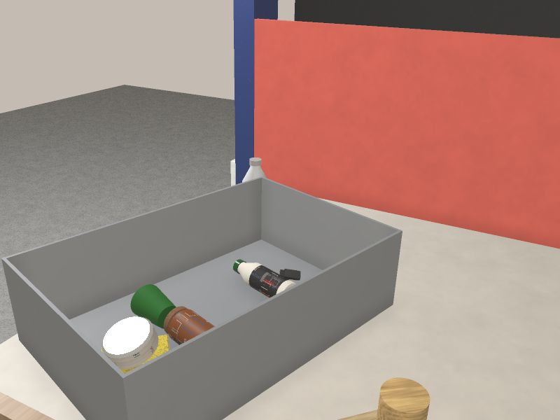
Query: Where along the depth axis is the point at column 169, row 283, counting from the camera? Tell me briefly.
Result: Depth: 1149 millimeters.
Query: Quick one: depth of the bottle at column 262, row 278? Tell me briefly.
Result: 1094 millimeters.
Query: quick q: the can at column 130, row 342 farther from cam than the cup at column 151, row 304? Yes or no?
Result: No.
